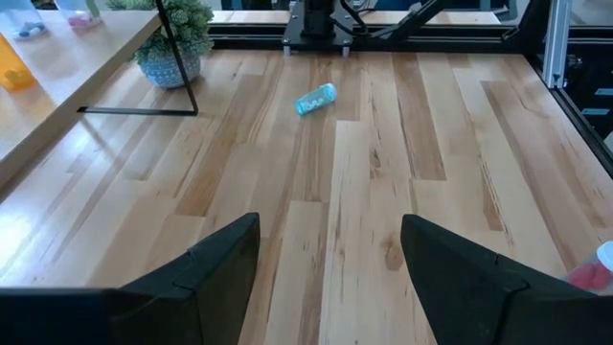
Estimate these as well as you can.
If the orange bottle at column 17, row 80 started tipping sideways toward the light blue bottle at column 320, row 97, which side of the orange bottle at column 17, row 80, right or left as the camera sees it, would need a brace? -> right
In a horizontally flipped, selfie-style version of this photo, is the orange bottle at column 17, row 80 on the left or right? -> right
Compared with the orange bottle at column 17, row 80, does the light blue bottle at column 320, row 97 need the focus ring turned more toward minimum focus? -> no
